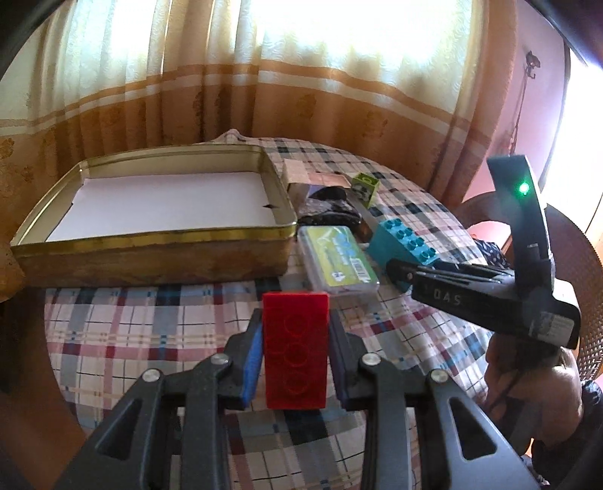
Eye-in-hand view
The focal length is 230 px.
Seen from the camera, the spot at pixel 184,85 lies at a depth of 17.0 in.
The spot at pixel 219,78 appears at a camera distance of 18.2 in.
In this image, the depth of the spot at pixel 161,113 is roughly 20.4 in.
The distance from the camera to the spot at pixel 317,319 comes out to 4.2 in.
distance from the spot at pixel 219,78 to the spot at pixel 432,269 is roughly 26.1 in
The depth of the spot at pixel 412,175 is 22.1 in.
From the camera's viewpoint, the closer of the spot at pixel 405,173 and the spot at pixel 432,269 is the spot at pixel 432,269.
